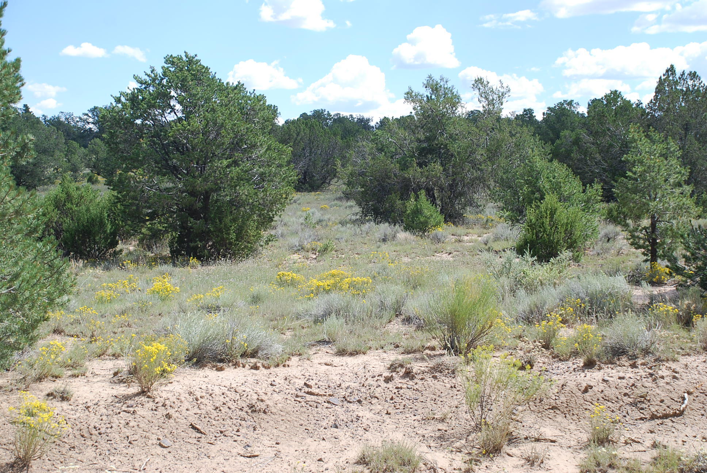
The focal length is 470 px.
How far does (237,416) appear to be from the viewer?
4.43 metres

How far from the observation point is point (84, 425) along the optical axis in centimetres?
416

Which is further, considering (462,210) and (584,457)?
(462,210)

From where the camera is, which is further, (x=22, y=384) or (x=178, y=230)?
(x=178, y=230)

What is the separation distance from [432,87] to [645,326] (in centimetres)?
1708

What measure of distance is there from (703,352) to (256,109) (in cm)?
1248

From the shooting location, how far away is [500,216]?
15.0m

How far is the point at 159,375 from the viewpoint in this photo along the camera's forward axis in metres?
4.86

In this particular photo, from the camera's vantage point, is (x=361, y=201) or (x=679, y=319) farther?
(x=361, y=201)

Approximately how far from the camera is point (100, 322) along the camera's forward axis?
22.5ft

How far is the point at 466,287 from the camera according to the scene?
6012 mm

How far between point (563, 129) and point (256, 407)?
40338 mm

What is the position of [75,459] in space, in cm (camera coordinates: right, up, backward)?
(-223, -179, -380)

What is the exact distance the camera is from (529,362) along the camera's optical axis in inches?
208

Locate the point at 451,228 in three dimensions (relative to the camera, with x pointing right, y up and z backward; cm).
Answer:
(388, 31, -1875)

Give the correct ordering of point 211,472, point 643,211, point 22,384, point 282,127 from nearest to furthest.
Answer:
point 211,472
point 22,384
point 643,211
point 282,127

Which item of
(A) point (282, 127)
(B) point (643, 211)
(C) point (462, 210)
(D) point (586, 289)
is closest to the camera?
(D) point (586, 289)

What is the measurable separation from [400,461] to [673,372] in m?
3.17

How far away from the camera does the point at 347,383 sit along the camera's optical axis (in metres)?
5.11

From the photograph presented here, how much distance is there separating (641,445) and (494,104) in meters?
23.2

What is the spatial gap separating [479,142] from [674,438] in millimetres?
17871

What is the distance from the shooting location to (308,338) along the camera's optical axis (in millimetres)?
6570

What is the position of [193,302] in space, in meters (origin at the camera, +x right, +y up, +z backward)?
(-2.64, -1.09, -7.83)
